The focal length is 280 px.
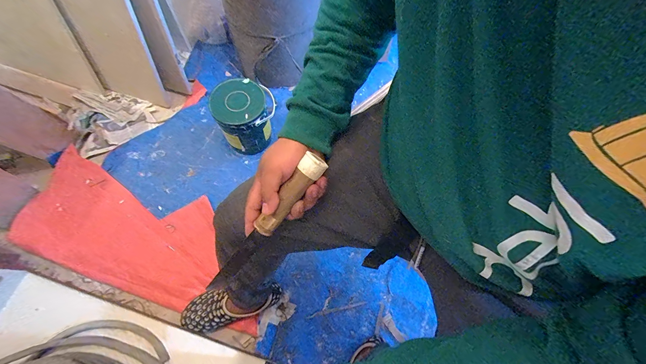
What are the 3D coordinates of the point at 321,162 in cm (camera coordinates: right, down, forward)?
(-0.2, -2.5, 35.2)

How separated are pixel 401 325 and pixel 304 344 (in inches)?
11.40

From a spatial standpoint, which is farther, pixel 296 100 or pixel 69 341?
pixel 69 341

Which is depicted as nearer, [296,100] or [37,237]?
[296,100]

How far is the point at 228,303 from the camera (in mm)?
756

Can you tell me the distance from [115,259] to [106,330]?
0.24 meters

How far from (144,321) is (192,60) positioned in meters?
0.93

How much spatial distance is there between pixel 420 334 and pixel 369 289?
0.628 feet

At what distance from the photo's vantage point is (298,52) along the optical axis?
92.0 centimetres

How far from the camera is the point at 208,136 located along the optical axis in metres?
1.02

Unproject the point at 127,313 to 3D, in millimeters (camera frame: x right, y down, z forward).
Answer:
(-515, 347, 725)

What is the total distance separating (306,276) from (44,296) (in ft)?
2.21

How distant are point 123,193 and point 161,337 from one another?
506 millimetres

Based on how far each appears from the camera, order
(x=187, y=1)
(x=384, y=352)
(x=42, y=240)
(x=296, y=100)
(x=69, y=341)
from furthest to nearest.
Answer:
(x=187, y=1) → (x=42, y=240) → (x=69, y=341) → (x=296, y=100) → (x=384, y=352)

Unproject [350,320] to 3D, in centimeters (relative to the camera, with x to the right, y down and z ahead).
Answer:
(8.1, 41.5, 82.3)

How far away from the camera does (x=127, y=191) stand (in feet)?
3.10

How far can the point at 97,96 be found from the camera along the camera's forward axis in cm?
105.7

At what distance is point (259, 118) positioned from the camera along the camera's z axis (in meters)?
0.84

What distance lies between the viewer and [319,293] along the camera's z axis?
33.15 inches

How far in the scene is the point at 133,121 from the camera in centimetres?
102.8

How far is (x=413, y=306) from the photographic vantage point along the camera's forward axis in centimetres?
84.3

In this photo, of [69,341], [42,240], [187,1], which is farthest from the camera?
[187,1]

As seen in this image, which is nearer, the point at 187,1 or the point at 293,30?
the point at 293,30
